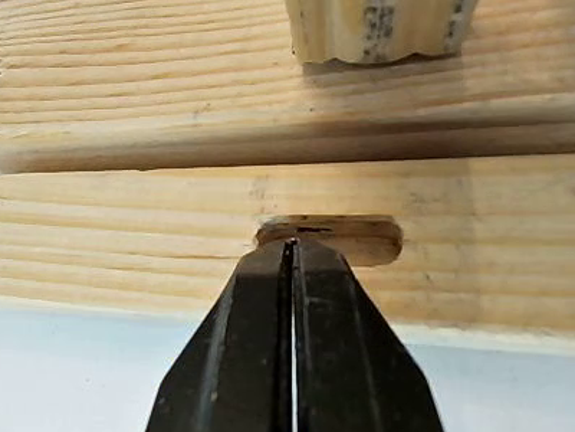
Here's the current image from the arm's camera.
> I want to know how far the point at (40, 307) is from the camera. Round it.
About 12 centimeters
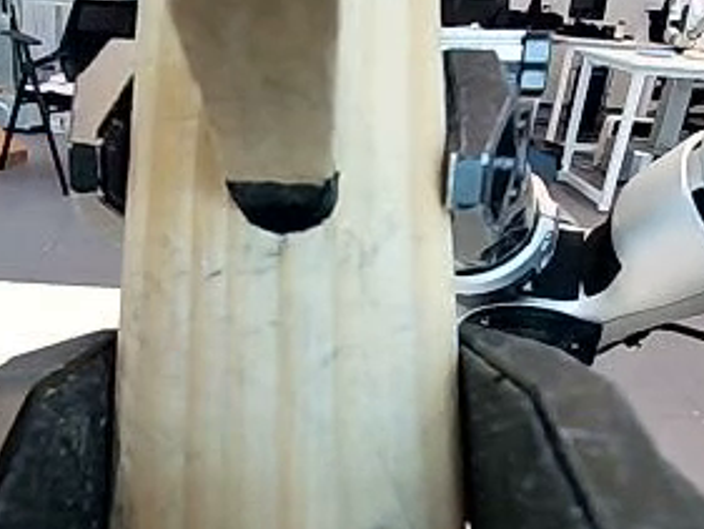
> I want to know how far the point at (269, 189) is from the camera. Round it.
About 8 centimeters
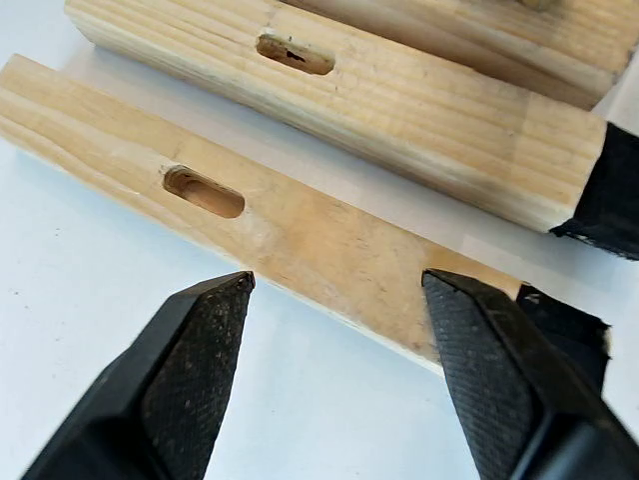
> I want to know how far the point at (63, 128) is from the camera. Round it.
About 12 centimeters
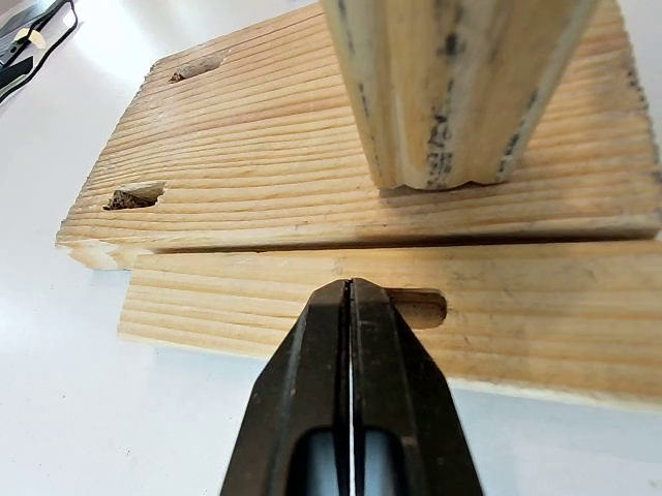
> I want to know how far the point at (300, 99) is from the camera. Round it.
About 14 centimeters
